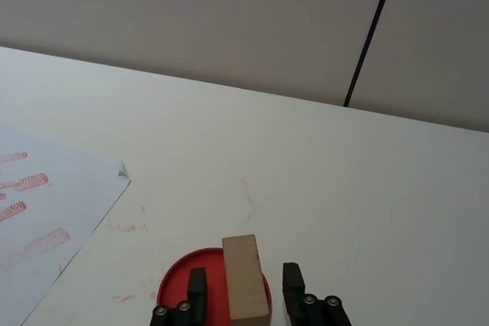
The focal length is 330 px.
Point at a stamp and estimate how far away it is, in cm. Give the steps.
Location: (245, 280)
Edges: (226, 291), (265, 285)
Span in the image = √((265 − 226)² + (291 − 285)²) = 39 px
Physical span ≈ 1.9 cm
Distance = focal length × physical span / span in the image = 330 × 1.9 / 39 = 16.1 cm
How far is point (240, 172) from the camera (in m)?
0.26
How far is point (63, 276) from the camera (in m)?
0.20
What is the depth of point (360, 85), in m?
0.31
